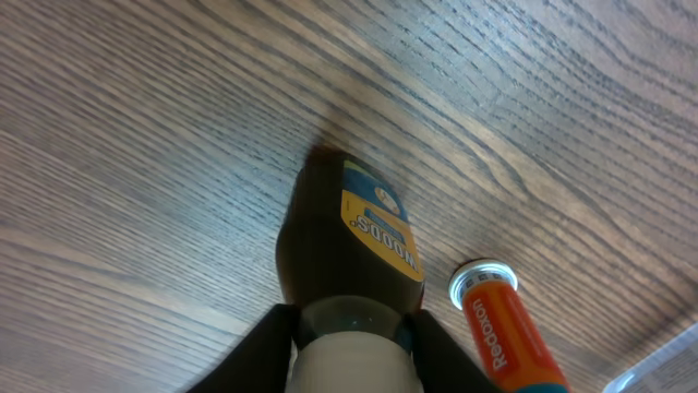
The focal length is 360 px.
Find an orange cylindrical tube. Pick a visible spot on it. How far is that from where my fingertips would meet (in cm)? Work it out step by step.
Where the fingertips would meet: pixel (347, 323), depth ~ 9.5 cm
Orange cylindrical tube: pixel (521, 369), depth ~ 13.6 cm
Ahead = object depth - fingertip depth = 13.6 - 9.5 = 4.1 cm
Right of the fingertips ~ 6.7 cm
Down from the fingertips ~ 3.2 cm
Distance = sqrt(ahead**2 + right**2 + down**2) = sqrt(4.1**2 + 6.7**2 + 3.2**2) = 8.5 cm
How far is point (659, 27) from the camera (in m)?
0.129
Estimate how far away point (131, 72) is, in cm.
13.8
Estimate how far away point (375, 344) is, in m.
0.074
